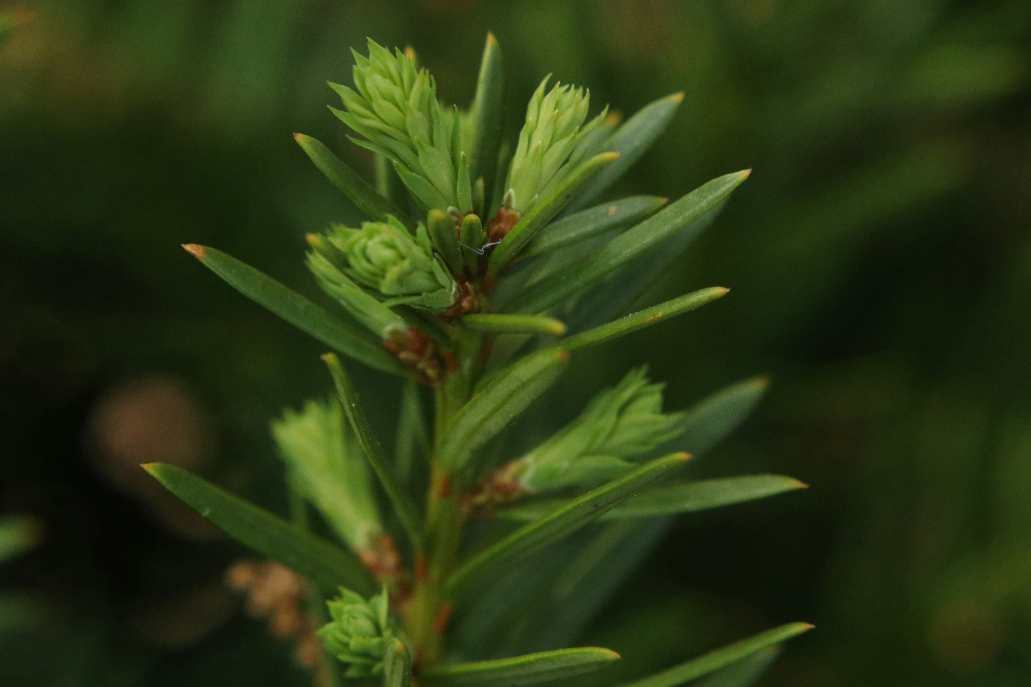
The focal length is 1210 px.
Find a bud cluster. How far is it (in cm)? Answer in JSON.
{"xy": [587, 444], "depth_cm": 8.8}
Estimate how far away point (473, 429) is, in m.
0.080
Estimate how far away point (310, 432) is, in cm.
9.9
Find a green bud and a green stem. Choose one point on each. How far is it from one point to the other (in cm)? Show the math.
Green bud: pixel (408, 126), depth: about 7.6 cm
Green stem: pixel (438, 528), depth: about 9.0 cm
Difference in the image plane: about 2.7 cm
Depth difference = 9.0 - 7.6 = 1.4 cm
Straight-line distance = sqrt(difference in the image plane^2 + depth difference^2) = sqrt(2.7^2 + 1.4^2) = 3.0 cm
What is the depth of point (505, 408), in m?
0.078
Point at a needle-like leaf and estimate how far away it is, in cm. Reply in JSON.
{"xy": [673, 496], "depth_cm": 8.6}
